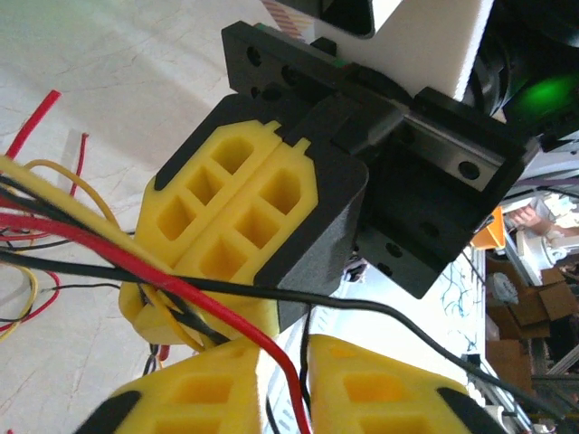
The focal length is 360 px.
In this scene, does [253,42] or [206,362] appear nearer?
[206,362]

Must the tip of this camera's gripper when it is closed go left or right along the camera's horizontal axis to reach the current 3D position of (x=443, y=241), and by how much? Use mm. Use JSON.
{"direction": "right", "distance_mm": 49}

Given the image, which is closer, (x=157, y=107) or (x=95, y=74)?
(x=95, y=74)

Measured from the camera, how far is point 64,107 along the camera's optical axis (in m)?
0.307

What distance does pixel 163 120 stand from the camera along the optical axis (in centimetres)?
37.6

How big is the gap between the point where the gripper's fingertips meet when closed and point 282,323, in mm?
10

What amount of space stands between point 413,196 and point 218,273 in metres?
0.065

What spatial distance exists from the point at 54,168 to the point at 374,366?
29.5cm

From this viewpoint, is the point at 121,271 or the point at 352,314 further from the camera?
the point at 352,314

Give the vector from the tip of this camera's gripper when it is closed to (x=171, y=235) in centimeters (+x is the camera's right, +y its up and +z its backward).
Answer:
(-3.3, 3.0, -0.7)

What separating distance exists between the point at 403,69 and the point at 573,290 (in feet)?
10.938

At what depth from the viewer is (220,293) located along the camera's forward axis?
8.3cm

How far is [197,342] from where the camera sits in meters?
0.096

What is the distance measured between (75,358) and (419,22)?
29.6cm

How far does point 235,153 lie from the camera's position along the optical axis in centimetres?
10.2

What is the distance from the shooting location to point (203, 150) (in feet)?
0.329

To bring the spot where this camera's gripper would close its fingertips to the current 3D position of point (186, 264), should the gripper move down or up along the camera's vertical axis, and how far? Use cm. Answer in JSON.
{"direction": "up", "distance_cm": 2.3}

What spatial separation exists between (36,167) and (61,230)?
259 millimetres

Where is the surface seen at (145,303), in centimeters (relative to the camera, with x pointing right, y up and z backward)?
(-3.7, -2.2, -9.3)

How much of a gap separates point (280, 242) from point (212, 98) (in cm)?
39.2

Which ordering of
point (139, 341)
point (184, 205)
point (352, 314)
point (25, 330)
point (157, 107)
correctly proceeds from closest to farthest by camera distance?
1. point (184, 205)
2. point (25, 330)
3. point (139, 341)
4. point (157, 107)
5. point (352, 314)

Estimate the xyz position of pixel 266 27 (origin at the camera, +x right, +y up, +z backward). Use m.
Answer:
(-0.006, 0.063, -0.117)

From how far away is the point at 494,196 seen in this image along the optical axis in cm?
9.9

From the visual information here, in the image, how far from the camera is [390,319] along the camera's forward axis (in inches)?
22.18

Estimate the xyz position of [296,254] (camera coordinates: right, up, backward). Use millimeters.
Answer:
(3, -9, -84)

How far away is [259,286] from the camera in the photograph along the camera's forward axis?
0.273ft

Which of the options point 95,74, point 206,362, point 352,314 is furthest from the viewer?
point 352,314
